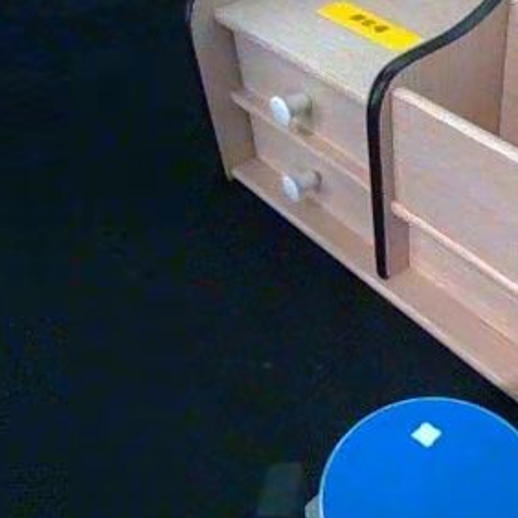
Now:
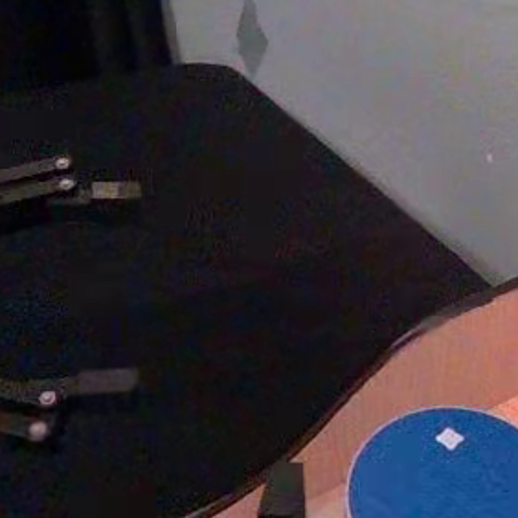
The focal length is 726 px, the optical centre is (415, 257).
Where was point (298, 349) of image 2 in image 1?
hidden
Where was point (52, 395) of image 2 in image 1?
out of view
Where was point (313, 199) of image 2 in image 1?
out of view
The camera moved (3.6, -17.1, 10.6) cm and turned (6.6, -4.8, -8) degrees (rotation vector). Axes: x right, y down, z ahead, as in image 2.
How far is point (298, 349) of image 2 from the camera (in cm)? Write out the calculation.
Match in image 1: hidden, so can't triangulate
Depth ≈ 40.9 cm
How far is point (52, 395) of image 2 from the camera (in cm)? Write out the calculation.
Match in image 1: out of view, so can't triangulate
Depth ≈ 22.4 cm
